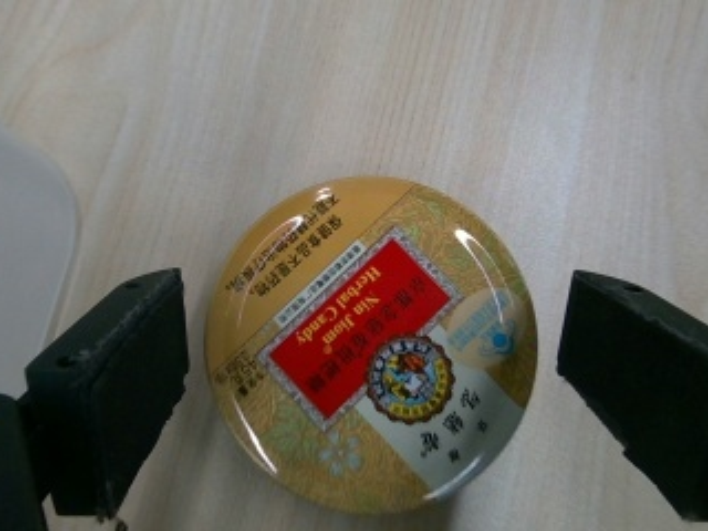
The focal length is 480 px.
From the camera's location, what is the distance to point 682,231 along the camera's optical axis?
13.4cm

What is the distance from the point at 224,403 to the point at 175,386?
13mm

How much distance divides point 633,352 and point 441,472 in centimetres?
4.4

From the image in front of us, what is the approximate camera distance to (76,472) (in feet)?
0.205

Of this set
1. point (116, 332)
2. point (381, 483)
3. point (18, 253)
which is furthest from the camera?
point (18, 253)

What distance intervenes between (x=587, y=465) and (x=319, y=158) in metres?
0.106

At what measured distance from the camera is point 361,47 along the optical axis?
0.449 feet

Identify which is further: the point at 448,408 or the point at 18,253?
the point at 18,253

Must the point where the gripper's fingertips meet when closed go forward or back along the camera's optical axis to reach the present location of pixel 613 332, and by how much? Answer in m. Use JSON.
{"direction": "back", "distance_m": 0.031}

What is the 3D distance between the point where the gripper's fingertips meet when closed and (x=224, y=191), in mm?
50

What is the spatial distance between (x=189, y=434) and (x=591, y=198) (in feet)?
0.407

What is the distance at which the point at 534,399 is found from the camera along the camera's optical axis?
4.95 inches

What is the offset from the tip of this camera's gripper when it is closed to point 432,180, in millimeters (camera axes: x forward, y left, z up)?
(19, -17, 31)

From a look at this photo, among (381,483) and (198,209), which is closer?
(381,483)

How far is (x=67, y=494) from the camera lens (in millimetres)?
63

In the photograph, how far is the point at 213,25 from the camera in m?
0.135

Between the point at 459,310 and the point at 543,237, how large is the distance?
44mm

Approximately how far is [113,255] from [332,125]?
0.069 metres

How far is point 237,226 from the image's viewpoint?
0.127 meters

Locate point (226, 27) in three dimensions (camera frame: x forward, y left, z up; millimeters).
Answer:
(135, 36, 68)

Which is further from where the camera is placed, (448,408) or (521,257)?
(521,257)

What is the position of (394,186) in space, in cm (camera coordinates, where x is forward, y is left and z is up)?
(10.6, -0.9, 1.7)

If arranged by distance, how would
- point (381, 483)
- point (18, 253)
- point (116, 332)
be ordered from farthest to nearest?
point (18, 253), point (381, 483), point (116, 332)

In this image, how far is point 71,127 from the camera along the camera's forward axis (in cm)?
12.8

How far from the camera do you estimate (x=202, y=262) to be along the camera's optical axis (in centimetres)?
12.5

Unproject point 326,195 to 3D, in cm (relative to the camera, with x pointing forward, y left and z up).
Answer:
(10.6, 0.6, 1.5)

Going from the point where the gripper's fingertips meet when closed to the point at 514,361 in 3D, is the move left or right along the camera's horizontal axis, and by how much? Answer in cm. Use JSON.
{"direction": "right", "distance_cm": 2.9}
